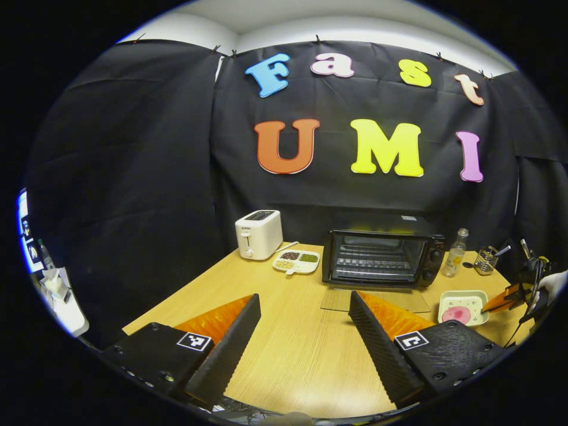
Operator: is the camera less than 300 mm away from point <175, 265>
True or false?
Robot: False.
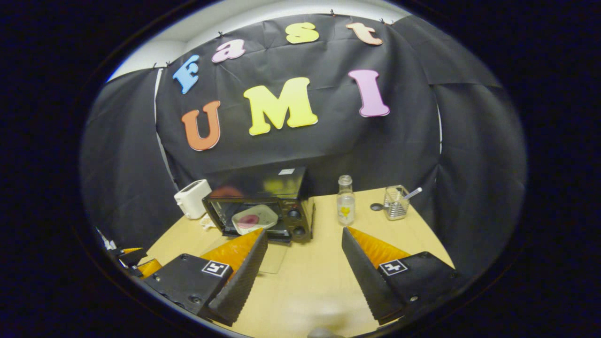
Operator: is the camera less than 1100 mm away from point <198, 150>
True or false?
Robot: True.
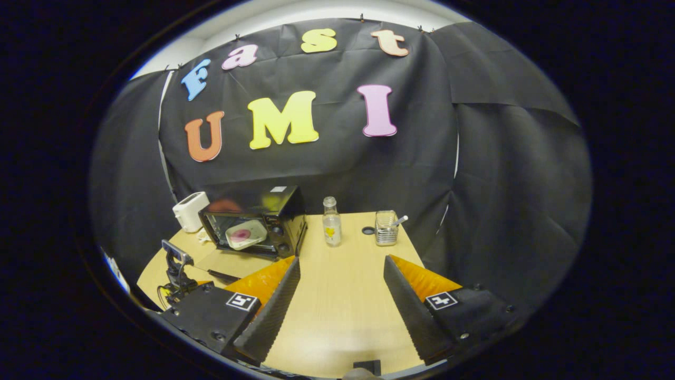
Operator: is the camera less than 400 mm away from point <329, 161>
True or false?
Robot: False.
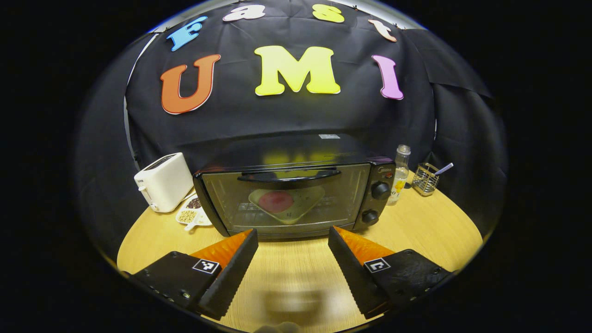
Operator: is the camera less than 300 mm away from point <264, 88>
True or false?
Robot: False.
